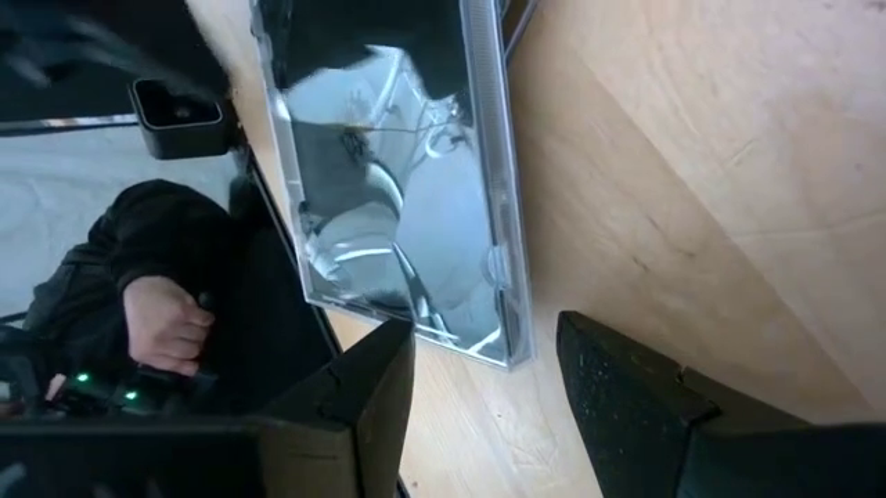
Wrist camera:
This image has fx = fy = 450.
Which direction along each gripper axis, and how far, to get the fingertips on the case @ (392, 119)?
Answer:
Left by 1 inch / up by 2 inches / forward by 1 inch.
